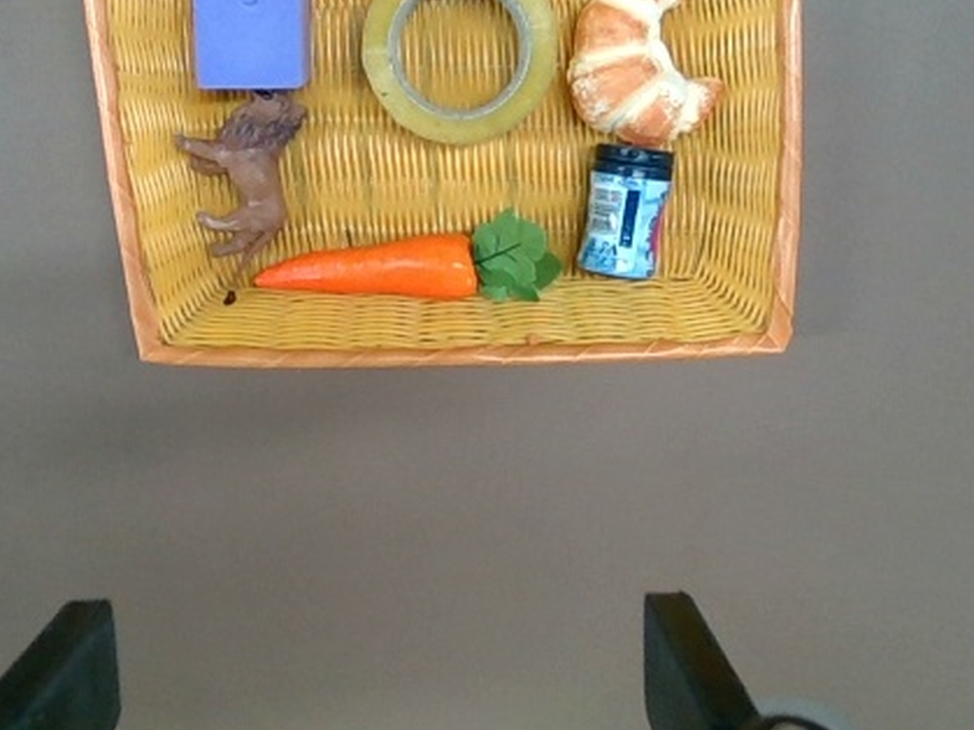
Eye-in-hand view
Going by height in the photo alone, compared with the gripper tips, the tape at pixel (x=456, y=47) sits higher.
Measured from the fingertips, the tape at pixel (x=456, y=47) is 446 millimeters away.
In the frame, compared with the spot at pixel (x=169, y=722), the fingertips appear higher.
